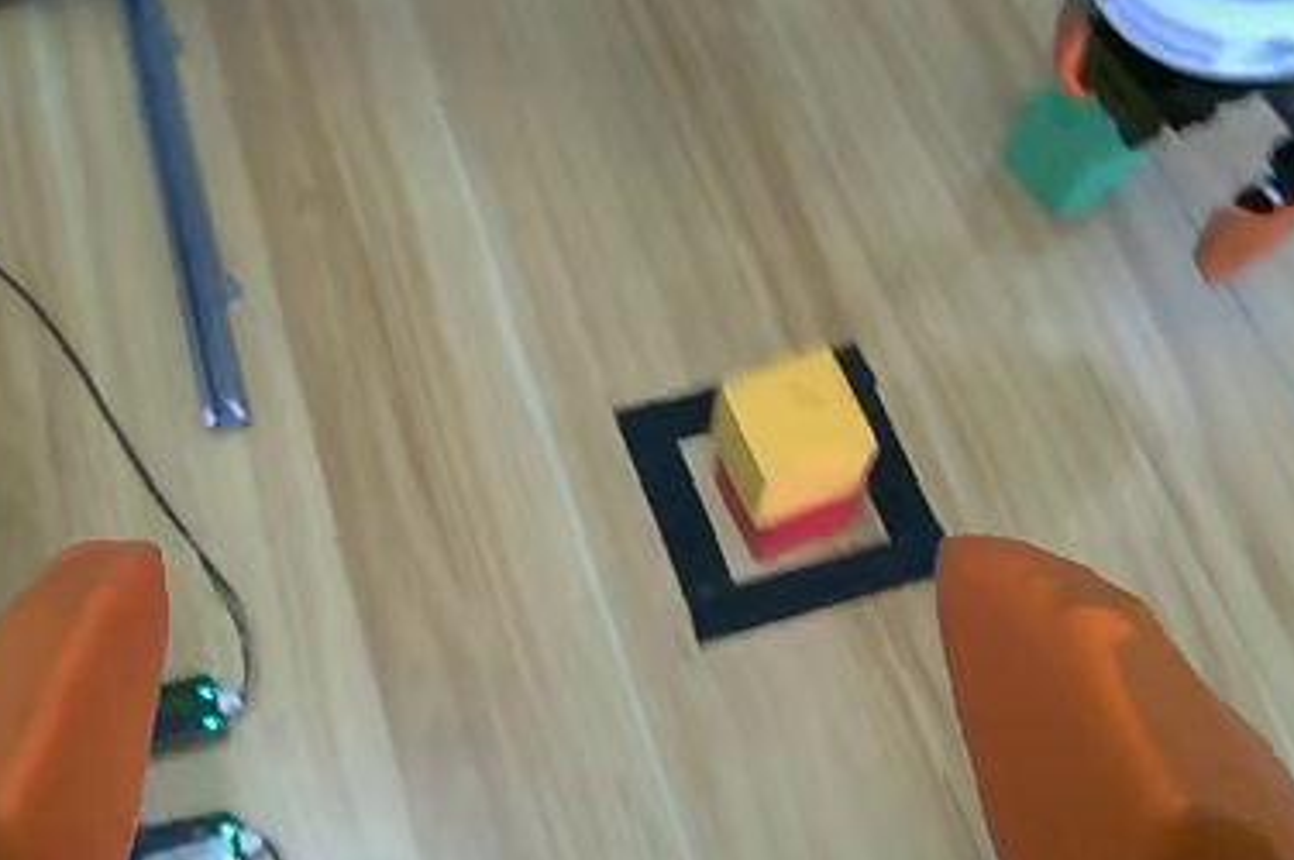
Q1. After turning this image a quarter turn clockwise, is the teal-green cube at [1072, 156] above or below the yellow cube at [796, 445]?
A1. below

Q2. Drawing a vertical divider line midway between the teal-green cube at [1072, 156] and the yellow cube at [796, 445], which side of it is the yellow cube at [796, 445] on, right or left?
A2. left

